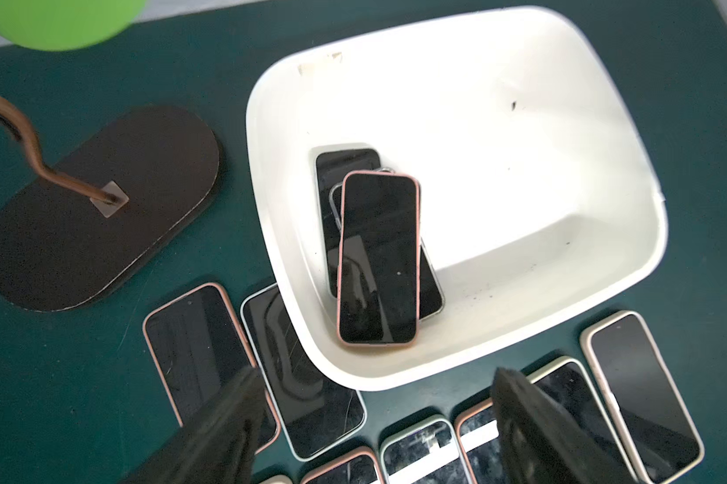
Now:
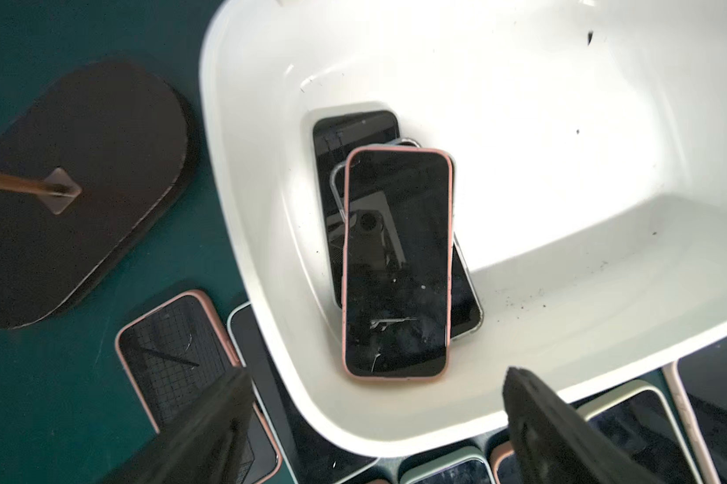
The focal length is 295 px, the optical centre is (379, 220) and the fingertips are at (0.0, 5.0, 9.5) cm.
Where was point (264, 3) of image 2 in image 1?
[291, 73]
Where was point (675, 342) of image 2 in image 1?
[573, 302]
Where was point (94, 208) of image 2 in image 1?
[136, 215]
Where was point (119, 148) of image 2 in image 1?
[163, 169]
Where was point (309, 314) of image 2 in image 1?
[311, 297]
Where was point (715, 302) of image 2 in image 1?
[602, 279]
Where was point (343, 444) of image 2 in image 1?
[340, 381]
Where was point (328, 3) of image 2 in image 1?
[334, 75]
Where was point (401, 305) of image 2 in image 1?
[382, 287]
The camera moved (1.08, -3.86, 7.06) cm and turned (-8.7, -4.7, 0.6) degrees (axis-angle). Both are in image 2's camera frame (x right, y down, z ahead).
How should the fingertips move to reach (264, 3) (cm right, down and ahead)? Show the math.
Match in image 1: (291, 73)
Lens distortion: small
Corrected for the turn = (291, 73) rotated by (8.7, 4.7, -0.6) degrees = (308, 17)
Shift in x = 308 - 264 = 44 px
Pixels from centre = 308 - 379 = -71 px
Depth = (focal length * move right - pixels from centre * move ahead) / shift = (295 * 1.08 - (-71) * 7.06) / 44 = (318.6 - (-501.26)) / 44 = 819.86 / 44 = 18.6 cm
Right of the camera: about -7.3 cm
Down from the camera: about -12.8 cm
Offset = (right, down, depth) - fingertips = (-7.3, -12.8, 18.6) - (0.0, 5.0, 9.5) = (-7.3, -17.8, 9.1) cm
Is that point where the fingertips would close? no
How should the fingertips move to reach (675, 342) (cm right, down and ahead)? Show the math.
Match in image 1: (573, 302)
Lens distortion: small
Corrected for the turn = (573, 302) rotated by (8.7, 4.7, -0.6) degrees = (604, 257)
Shift in y = 257 - 342 = -85 px
Pixels from centre = 257 - 220 = 37 px
Depth = (focal length * move down - pixels from centre * move ahead) / shift = (295 * (-3.86) - 37 * 7.06) / (-85) = (-1138.7 - 261.22) / (-85) = -1399.92 / (-85) = 16.5 cm
Right of the camera: about 16.6 cm
Down from the camera: about 6.4 cm
Offset = (right, down, depth) - fingertips = (16.6, 6.4, 16.5) - (0.0, 5.0, 9.5) = (16.6, 1.4, 7.0) cm
Is that point where the fingertips would close? no
